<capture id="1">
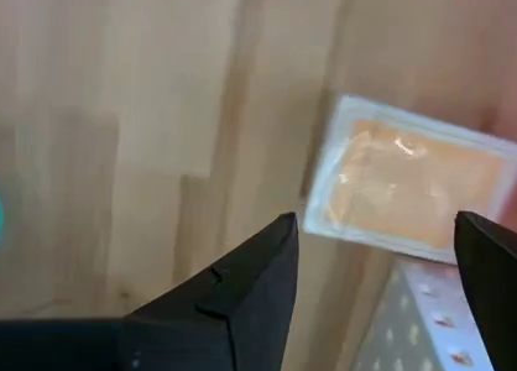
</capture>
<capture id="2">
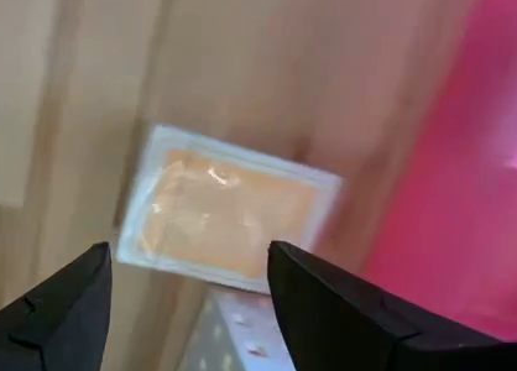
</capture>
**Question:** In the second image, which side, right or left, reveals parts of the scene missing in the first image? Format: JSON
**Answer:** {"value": "right"}

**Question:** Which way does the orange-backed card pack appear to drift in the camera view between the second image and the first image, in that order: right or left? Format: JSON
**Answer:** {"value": "right"}

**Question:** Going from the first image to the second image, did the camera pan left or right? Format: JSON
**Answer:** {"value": "right"}

